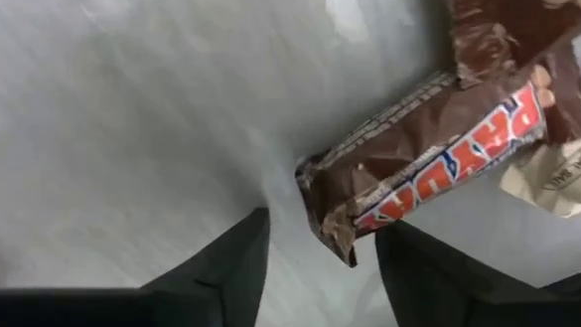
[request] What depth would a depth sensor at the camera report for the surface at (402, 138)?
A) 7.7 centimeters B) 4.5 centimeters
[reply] A
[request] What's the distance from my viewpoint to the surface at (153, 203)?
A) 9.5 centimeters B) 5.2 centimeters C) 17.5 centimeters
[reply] A
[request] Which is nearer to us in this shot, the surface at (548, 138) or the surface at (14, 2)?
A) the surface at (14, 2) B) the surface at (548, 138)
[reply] A
